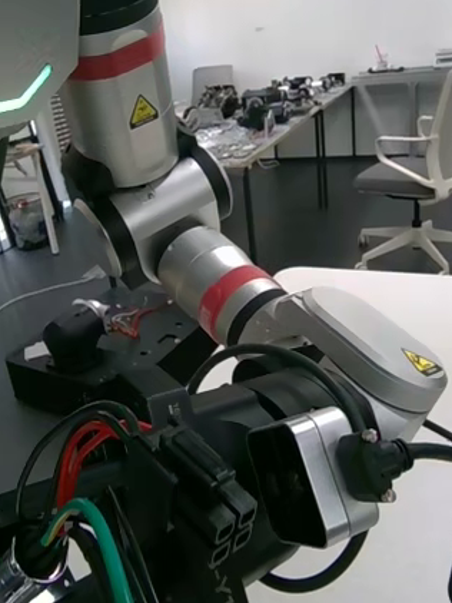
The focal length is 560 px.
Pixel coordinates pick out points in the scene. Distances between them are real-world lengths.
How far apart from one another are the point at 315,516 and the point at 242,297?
192 millimetres

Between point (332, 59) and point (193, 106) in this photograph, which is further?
point (332, 59)

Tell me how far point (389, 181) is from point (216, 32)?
9.580ft

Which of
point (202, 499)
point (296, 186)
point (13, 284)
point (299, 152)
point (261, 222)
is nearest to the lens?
point (202, 499)

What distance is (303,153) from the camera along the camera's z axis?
15.429ft

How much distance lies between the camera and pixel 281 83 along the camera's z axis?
12.854 ft

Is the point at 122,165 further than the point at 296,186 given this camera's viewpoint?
No

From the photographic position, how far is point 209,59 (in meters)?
4.88

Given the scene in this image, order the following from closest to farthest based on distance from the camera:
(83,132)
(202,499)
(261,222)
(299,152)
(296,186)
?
1. (202,499)
2. (83,132)
3. (261,222)
4. (296,186)
5. (299,152)

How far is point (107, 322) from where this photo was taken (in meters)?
2.06

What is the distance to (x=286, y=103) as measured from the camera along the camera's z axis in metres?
3.21

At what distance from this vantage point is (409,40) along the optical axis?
4202 millimetres

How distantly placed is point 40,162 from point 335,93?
6.754 feet

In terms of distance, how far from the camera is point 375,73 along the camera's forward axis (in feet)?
13.82

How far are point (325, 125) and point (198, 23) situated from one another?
145.9cm

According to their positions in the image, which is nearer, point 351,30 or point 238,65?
point 351,30

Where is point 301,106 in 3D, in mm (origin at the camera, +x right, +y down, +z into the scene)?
(458, -1189, 3362)

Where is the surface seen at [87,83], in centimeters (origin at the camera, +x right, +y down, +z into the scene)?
(-9.3, -14.6, 36.6)

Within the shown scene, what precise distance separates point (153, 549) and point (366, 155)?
4.74 metres

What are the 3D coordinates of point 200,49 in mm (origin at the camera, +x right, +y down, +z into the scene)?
(-224, -2255, 4866)

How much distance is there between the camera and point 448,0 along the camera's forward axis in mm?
3990

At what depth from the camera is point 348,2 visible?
4248 mm

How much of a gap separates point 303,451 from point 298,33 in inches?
191.46
